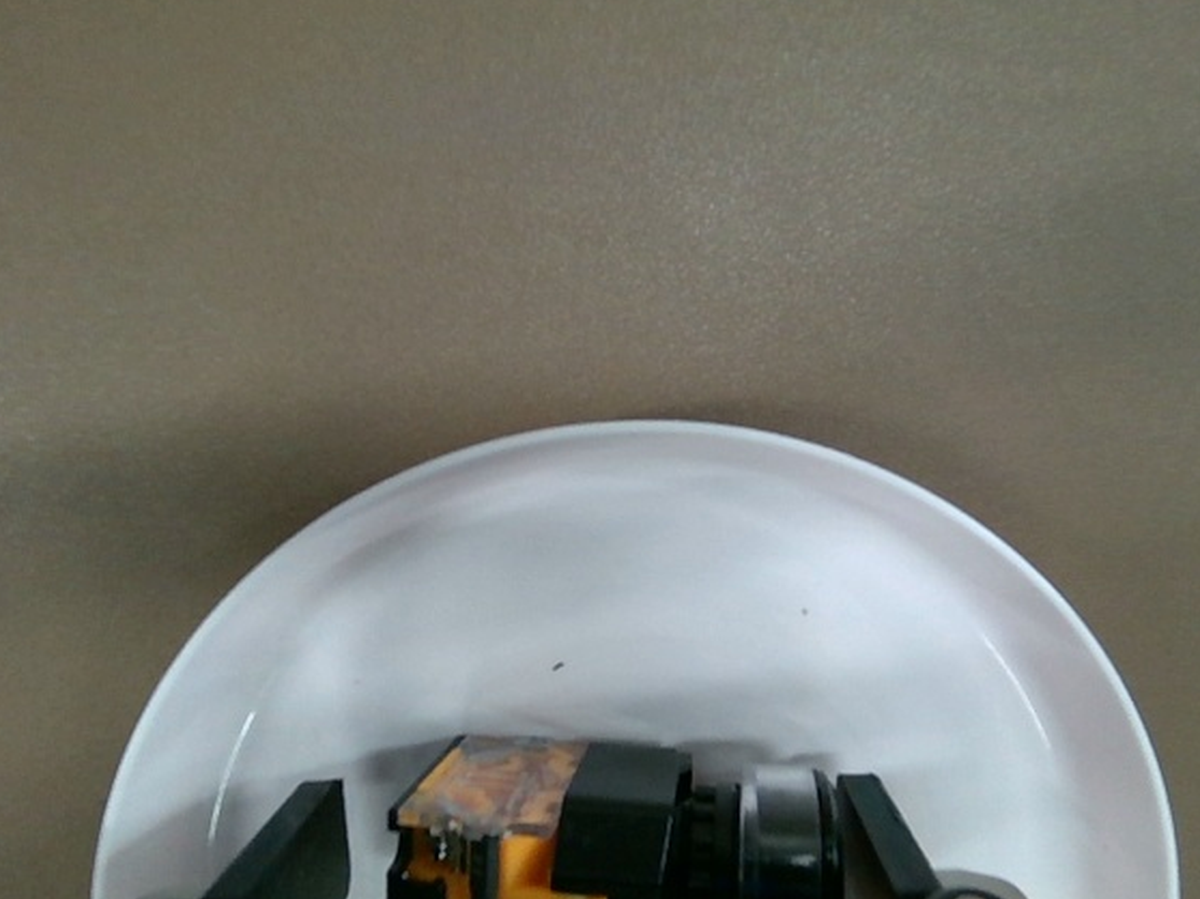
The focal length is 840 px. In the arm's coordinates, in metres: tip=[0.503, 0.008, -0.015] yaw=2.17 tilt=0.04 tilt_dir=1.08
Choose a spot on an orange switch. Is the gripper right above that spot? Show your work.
Orange switch: pixel (601, 876)
Going straight down, the gripper lands at: (590, 792)
Error right in the picture ~ 0.003 m
Error up in the picture ~ 0.010 m (measured in the arm's xy plane; from this camera angle, the point appears below the landing spot)
Picture right, in the arm's axes = (cos(yaw), sin(yaw)) = (cos(2.17), sin(2.17)) = (-0.564, 0.826)
Picture up, in the arm's axes = (-sin(yaw), cos(yaw)) = (-0.826, -0.564)
Move = error right * picture right + error up * picture up = 0.003 * (-0.564, 0.826) + 0.010 * (-0.826, -0.564) = (-0.010, -0.003) m
New position = tip + move = (0.503, 0.008) + (-0.010, -0.003) = (0.493, 0.005) m
Length of the move = sqrt((-0.010)**2 + (-0.003)**2) = 0.010 m
Lined up (within 0.02 m)? 0.010 < 0.02, so yes
